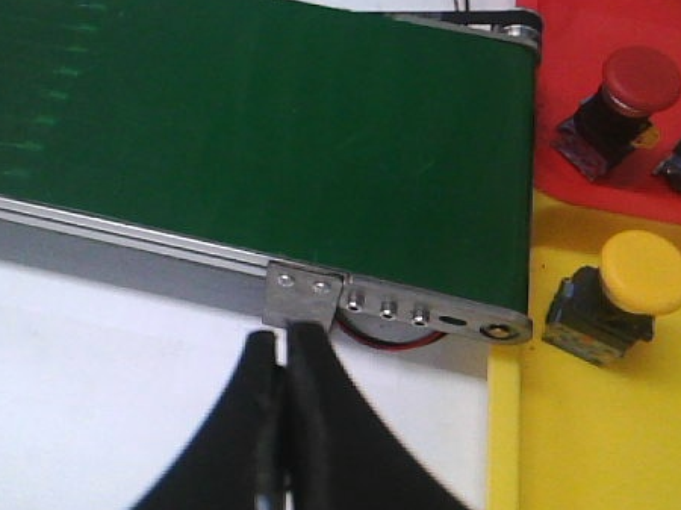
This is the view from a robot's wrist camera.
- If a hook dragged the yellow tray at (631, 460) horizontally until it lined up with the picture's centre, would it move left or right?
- left
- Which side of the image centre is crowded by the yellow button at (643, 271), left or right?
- right
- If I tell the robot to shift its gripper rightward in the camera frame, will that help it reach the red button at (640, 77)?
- yes
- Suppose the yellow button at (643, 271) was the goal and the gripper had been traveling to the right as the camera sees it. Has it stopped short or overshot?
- stopped short
